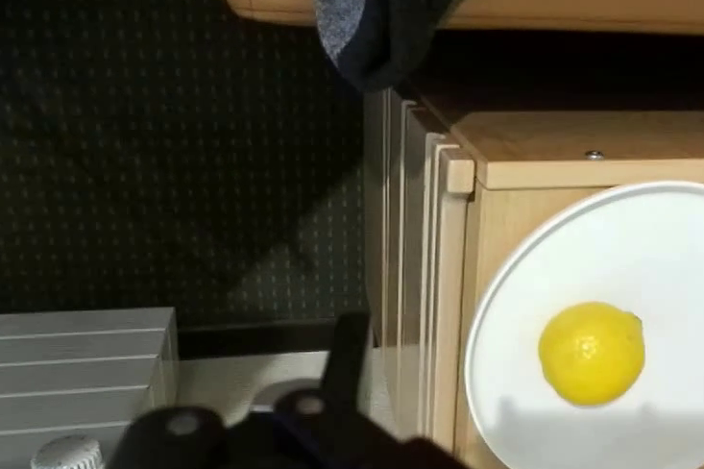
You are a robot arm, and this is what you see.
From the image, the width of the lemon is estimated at 7.2 centimeters.
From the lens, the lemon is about 46.4 centimeters away.
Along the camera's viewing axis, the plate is 51.8 centimeters out.
